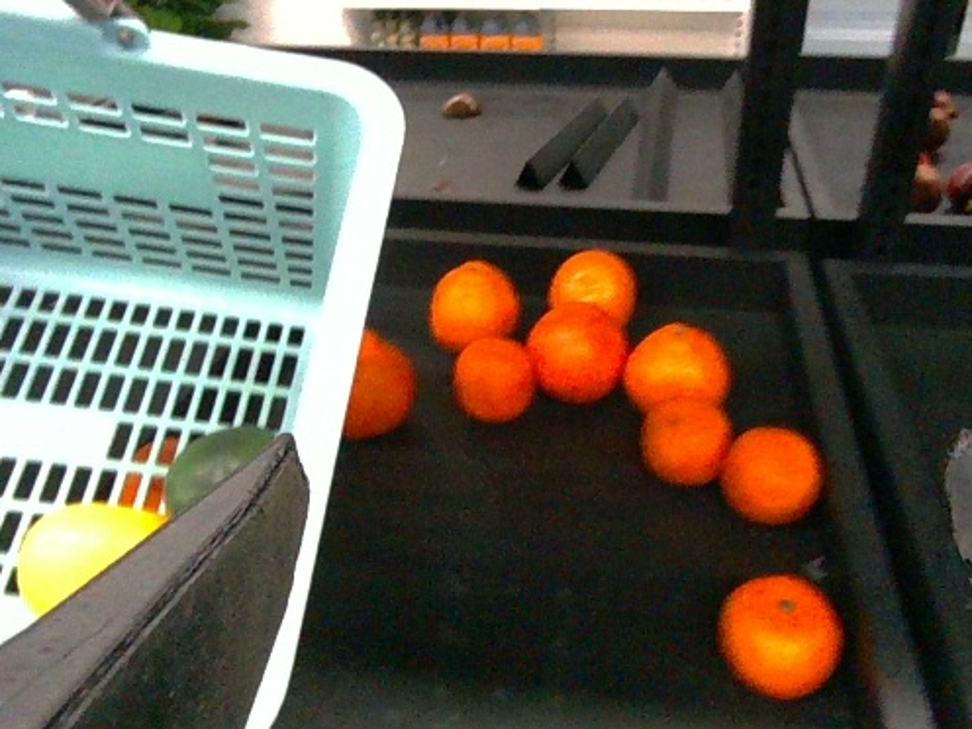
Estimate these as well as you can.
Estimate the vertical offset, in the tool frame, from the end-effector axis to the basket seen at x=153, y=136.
6.6 centimeters down
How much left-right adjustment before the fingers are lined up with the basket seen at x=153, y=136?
21.0 centimeters to the left
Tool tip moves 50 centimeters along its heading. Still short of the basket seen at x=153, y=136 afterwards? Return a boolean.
false
